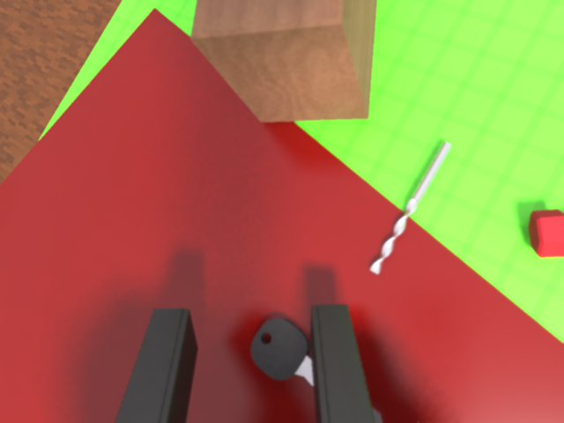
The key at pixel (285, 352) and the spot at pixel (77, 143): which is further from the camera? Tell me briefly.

The spot at pixel (77, 143) is further.

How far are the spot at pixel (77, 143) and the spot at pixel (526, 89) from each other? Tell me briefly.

That's roughly 18.4 cm.

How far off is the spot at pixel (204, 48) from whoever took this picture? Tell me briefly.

It's about 12.3 cm away.

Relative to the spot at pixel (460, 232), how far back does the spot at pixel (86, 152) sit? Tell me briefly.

by 5.5 cm

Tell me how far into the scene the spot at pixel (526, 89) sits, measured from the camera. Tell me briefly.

I'd estimate 14.5 cm.

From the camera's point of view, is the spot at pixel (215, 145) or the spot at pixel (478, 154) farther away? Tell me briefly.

My answer is the spot at pixel (215, 145).

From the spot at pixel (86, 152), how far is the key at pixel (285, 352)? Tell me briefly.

Best guess: 12.7 cm.

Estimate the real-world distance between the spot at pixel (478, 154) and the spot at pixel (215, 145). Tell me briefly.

Best guess: 9.8 cm.

